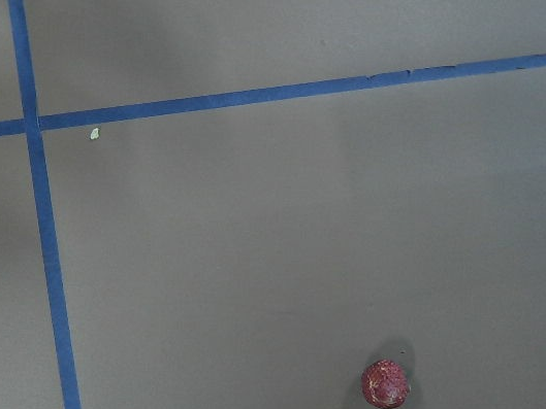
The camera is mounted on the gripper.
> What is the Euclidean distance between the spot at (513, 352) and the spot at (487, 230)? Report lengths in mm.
90mm.
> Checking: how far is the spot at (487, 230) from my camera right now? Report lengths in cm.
35.1cm.
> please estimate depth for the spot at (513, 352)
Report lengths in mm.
346mm.
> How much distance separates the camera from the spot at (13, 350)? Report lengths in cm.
30.1cm.
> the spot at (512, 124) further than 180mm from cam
Yes.
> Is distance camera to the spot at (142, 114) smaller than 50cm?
Yes.
